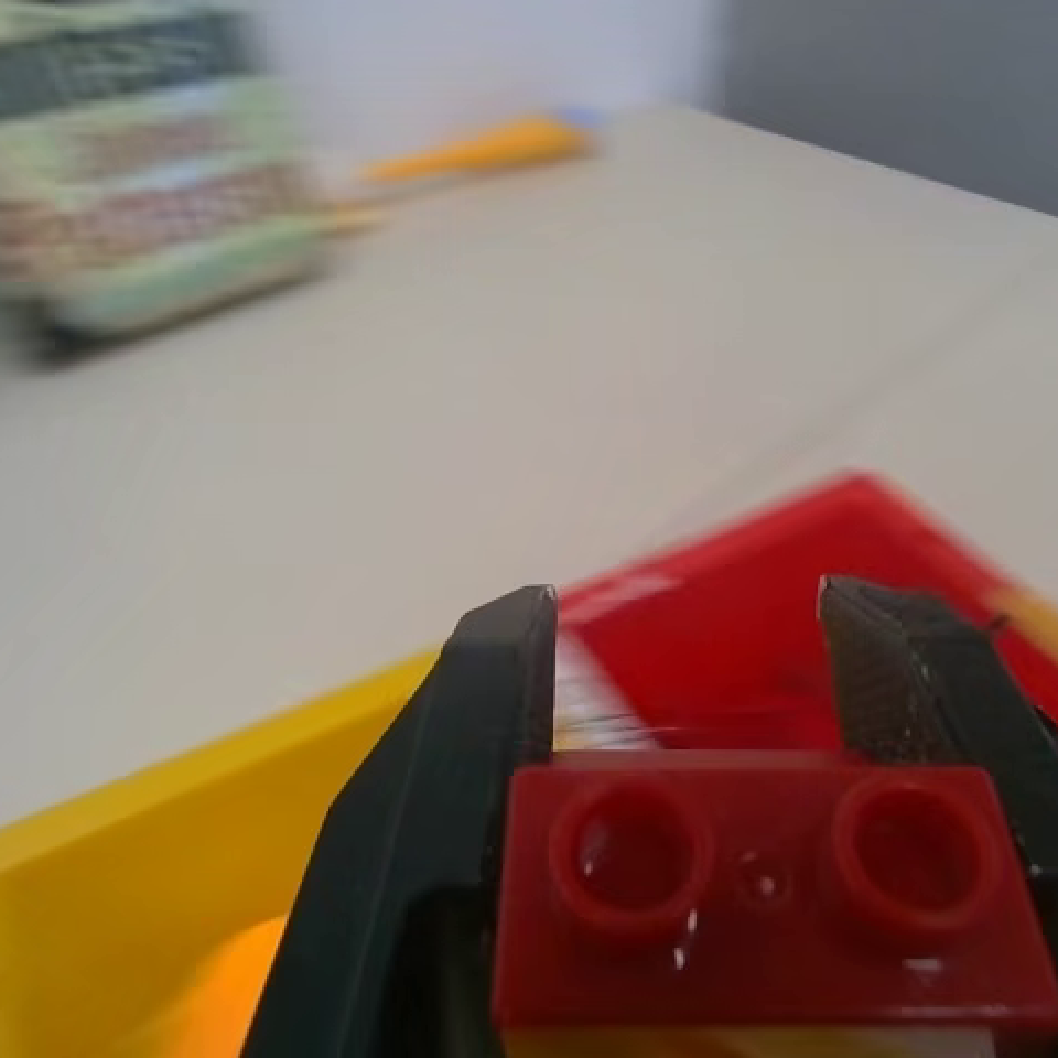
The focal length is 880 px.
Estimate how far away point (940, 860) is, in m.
0.061
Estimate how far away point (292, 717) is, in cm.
18.8
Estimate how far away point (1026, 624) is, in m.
0.206
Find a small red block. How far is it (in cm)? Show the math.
Pixel: (686, 887)
Opposite edges: (502, 889), (1028, 893)
Size in pixels = √((1028 - 502)² + (893 - 889)²) = 526 px
Real size ≈ 3.6 cm
Depth = focal length × real size / size in pixels = 880 × 3.6 / 526 = 6.0 cm
